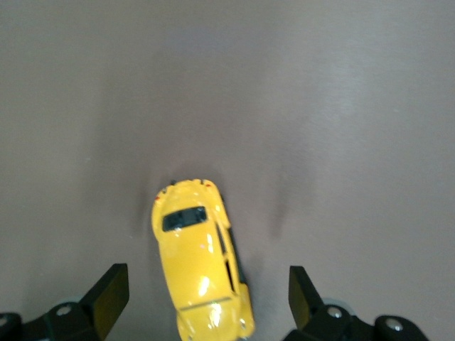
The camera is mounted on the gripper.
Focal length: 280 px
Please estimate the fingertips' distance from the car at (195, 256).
0.016 m.
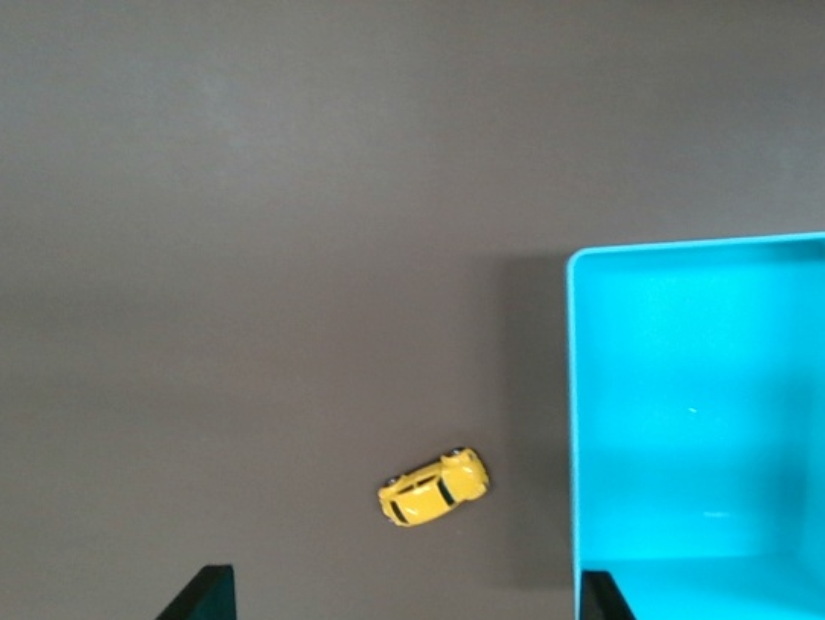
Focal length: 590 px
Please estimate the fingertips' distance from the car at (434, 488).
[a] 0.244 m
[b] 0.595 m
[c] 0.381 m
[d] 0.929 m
c
